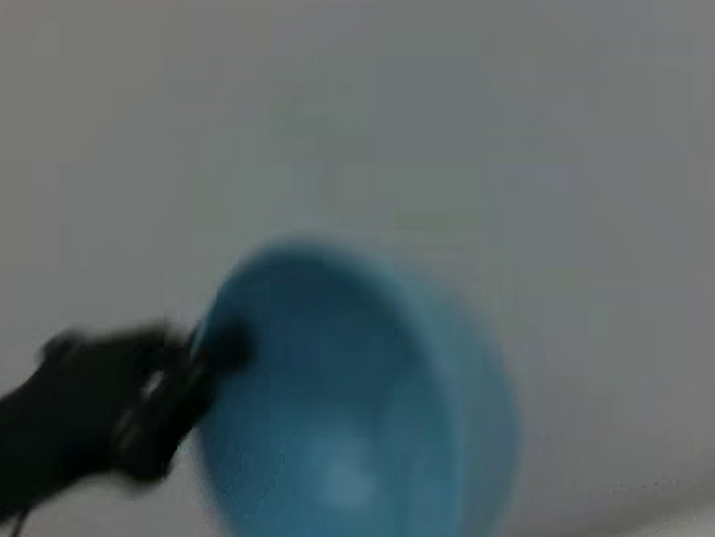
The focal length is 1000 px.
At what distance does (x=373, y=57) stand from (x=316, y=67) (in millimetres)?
32

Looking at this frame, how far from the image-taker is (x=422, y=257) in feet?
1.751

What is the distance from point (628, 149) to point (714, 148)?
38 millimetres

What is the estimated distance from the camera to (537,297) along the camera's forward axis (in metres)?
0.517

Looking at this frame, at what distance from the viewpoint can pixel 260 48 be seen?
51.7cm

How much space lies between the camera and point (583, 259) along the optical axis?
0.497 metres

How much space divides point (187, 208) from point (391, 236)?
0.125m

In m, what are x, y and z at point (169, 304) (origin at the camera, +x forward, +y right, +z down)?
(0.616, -0.114, 0.022)

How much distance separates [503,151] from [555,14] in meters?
0.071

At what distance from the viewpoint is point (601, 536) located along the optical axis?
0.578m

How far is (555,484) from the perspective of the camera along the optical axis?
575 millimetres

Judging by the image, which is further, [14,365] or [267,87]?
[14,365]

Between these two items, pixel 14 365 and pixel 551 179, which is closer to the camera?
pixel 551 179

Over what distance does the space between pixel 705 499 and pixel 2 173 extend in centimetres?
44.5

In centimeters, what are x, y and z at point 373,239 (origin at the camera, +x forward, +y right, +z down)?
(54.0, 0.8, -1.6)

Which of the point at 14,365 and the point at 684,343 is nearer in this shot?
the point at 684,343

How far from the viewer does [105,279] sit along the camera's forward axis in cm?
62.5

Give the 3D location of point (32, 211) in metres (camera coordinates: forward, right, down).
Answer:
(0.619, -0.198, -0.035)

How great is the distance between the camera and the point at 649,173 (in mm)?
464

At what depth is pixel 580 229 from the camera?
1.609 ft

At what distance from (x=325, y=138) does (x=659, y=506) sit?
10.59 inches
